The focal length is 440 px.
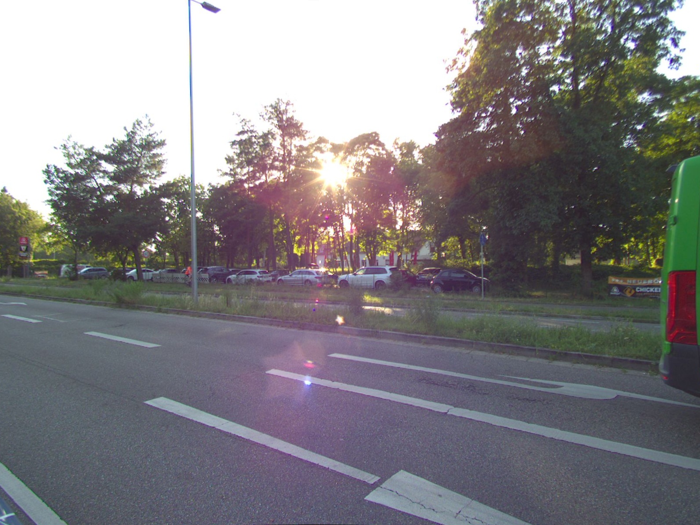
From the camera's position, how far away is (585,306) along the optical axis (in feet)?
65.4

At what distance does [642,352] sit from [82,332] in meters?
10.8

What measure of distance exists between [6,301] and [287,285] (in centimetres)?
1810

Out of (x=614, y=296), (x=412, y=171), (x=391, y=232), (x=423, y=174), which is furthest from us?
(x=391, y=232)

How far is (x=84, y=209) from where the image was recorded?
3489 centimetres

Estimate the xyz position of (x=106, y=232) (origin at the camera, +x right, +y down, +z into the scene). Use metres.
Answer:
(-19.79, -2.36, 34.09)

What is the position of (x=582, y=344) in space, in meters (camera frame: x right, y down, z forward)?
(3.58, 1.24, 7.06)

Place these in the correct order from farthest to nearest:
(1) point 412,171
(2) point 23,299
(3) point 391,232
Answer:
(3) point 391,232 → (1) point 412,171 → (2) point 23,299

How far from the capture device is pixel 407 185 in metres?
47.4

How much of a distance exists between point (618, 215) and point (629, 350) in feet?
62.6

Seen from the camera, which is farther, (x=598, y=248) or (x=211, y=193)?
(x=211, y=193)

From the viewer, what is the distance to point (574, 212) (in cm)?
2195

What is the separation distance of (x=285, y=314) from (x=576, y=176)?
593 inches

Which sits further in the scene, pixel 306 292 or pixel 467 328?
pixel 306 292

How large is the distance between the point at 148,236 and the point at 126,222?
3742 millimetres

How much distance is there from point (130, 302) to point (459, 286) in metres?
18.0

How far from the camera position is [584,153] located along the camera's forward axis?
21.3m

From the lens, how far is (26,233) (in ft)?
212

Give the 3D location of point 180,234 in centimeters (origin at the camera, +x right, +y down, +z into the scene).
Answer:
(-2644, -418, 6624)

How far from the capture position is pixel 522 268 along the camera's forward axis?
2490 centimetres

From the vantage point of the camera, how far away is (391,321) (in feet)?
31.2

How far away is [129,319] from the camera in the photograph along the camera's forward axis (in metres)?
11.9
